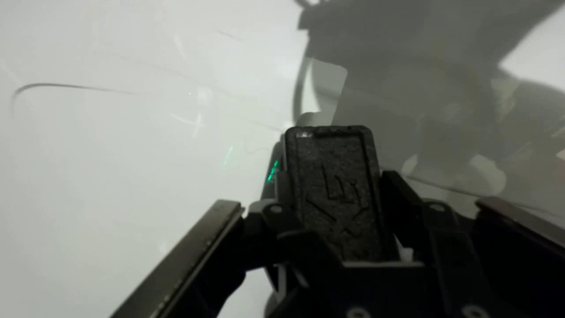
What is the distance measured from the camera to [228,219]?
11.6 centimetres

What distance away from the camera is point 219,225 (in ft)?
0.363

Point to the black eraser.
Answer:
(333,177)
